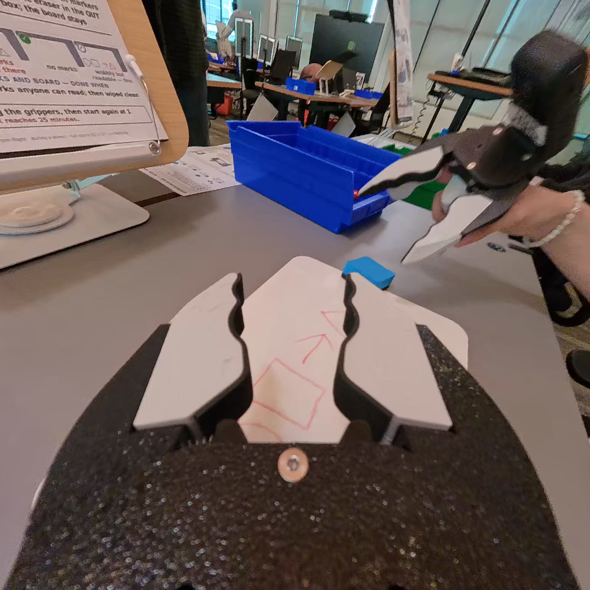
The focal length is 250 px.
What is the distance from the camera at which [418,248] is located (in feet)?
0.817

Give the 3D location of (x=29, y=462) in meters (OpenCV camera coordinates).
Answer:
(-0.156, 0.099, 0.146)

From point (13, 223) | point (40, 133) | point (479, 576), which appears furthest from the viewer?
point (13, 223)

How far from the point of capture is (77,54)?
0.758ft

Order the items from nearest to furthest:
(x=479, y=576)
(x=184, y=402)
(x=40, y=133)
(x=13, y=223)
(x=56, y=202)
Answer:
(x=479, y=576) → (x=184, y=402) → (x=40, y=133) → (x=13, y=223) → (x=56, y=202)

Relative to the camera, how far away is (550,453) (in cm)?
20.0

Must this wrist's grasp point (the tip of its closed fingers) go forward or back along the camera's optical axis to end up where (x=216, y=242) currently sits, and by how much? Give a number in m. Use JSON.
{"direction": "forward", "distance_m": 0.200}

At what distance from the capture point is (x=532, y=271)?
433 mm

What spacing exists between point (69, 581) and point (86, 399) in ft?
0.597

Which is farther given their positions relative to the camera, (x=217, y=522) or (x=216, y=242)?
(x=216, y=242)

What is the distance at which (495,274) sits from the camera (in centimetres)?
40.4

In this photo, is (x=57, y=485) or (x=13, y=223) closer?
(x=57, y=485)

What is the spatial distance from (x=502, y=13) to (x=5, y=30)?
7599 mm

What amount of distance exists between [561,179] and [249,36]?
11.246ft

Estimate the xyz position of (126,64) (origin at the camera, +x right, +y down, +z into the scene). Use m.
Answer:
(-0.180, -0.246, 0.265)

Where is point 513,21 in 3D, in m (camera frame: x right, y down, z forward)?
(3.814, -4.793, 4.331)

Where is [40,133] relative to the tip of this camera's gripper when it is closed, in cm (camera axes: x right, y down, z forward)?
(-21.6, -12.7, 6.8)

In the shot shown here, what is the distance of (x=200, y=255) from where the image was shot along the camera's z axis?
1.040 ft

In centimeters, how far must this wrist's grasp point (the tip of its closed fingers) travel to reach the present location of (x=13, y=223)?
36.0

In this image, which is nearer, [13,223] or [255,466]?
[255,466]

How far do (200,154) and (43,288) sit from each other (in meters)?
0.501

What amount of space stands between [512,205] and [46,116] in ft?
1.452

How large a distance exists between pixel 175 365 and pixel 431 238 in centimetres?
25.4

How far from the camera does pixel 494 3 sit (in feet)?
14.826

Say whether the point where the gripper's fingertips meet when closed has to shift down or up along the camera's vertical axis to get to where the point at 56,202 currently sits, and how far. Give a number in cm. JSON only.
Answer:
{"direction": "up", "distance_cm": 11.5}

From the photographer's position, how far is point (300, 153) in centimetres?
37.9

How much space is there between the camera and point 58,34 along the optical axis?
22.0cm
